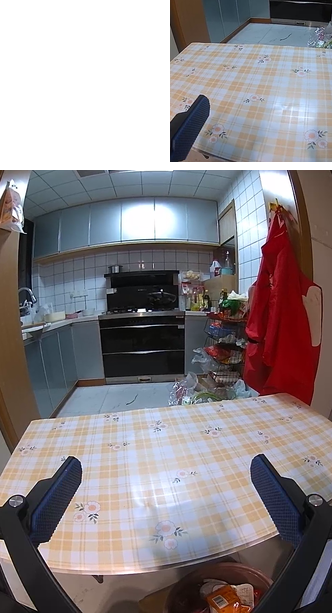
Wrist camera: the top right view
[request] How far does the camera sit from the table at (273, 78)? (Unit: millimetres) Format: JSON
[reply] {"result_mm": 604}
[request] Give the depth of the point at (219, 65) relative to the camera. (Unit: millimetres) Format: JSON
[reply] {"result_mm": 719}
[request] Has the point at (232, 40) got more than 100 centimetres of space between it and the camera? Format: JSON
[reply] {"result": true}
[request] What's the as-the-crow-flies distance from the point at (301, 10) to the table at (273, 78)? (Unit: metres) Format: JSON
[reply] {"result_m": 1.774}
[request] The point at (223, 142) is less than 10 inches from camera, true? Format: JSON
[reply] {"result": false}
